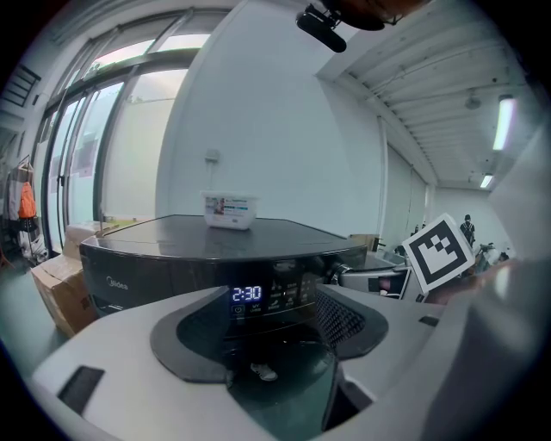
Please report the distance between the lens and the spot at pixel column 372, row 181. Answer: 51.4 inches from the camera.
Report the depth value at the spot at pixel column 352, row 169. Answer: About 46.4 inches.
The spot at pixel column 315, row 158 from the spot at pixel column 214, row 338, distance? Answer: My estimate is 48.0 inches.
